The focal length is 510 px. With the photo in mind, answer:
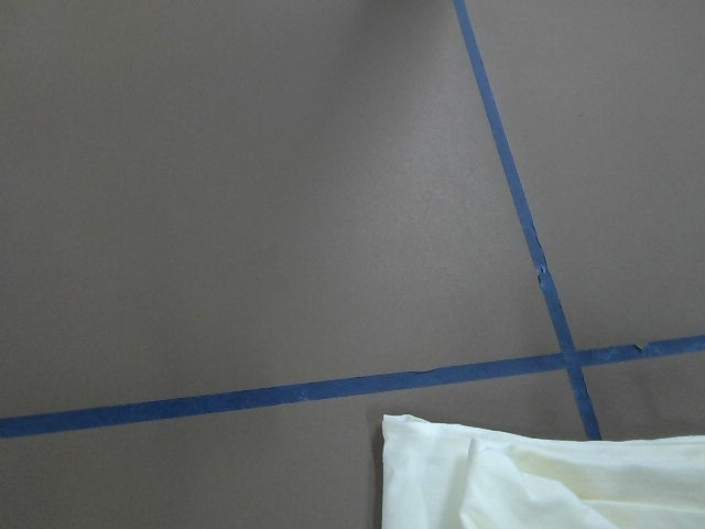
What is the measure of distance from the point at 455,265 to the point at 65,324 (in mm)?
233

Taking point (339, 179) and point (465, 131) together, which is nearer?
point (339, 179)

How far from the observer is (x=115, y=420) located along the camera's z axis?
0.267 m

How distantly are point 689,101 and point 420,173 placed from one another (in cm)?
25.3

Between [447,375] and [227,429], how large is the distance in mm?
128

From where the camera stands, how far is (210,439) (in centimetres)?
27.0

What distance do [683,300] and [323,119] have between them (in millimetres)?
277

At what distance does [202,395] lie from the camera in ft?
0.912

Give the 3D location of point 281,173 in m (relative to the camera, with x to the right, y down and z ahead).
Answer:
(-0.047, -0.062, 0.340)

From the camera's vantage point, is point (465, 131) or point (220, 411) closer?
point (220, 411)

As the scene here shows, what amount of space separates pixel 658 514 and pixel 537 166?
9.12 inches

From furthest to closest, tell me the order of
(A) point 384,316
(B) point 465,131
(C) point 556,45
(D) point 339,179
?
(C) point 556,45 > (B) point 465,131 > (D) point 339,179 > (A) point 384,316

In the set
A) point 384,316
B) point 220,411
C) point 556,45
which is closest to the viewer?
point 220,411

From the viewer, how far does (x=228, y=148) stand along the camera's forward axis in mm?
342

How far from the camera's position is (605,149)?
1.280 feet

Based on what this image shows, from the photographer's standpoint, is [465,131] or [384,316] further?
[465,131]

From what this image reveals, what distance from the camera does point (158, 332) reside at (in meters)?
0.288

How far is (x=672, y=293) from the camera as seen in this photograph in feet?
1.143

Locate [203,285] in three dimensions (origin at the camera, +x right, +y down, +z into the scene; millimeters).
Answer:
(-88, 11, 302)

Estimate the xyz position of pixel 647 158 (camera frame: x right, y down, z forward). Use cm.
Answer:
(22.6, -8.4, 39.3)

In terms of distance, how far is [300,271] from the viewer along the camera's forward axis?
1.028 ft

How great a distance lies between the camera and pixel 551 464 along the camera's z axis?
28.3cm

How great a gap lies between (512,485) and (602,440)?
0.212ft
